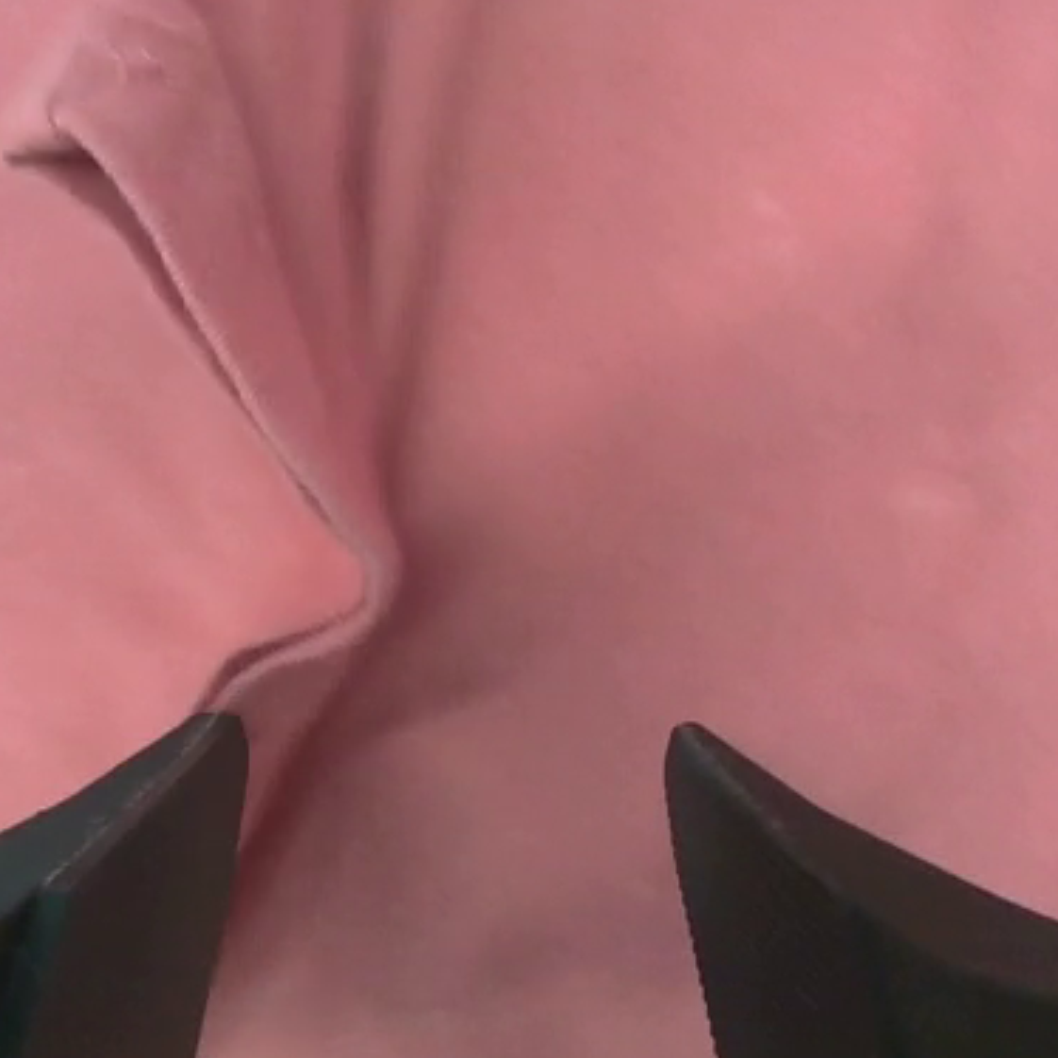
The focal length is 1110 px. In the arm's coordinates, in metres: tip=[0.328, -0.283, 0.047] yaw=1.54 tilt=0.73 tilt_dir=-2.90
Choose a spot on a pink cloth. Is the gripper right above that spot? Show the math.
Pink cloth: pixel (493, 349)
Going straight down, the gripper lands at: (487, 696)
Gap right in the image ≈ 0.000 m
Gap up in the image ≈ 0.053 m
Image right, in the arm's axes = (cos(yaw), sin(yaw)) = (cos(1.54), sin(1.54)) = (0.031, 1.000)
Image up, in the arm's axes = (-sin(yaw), cos(yaw)) = (-1.000, 0.031)
Move = gap right × image right + gap up × image up = 0.000 × (0.031, 1.000) + 0.053 × (-1.000, 0.031) = (-0.053, 0.002) m
Goal = tip + move = (0.328, -0.283) + (-0.053, 0.002) = (0.275, -0.281) m
Distance to move = √((-0.053)² + 0.002²) = 0.053 m
Lined up (within 0.02 m)? 0.053 ≥ 0.02, so no
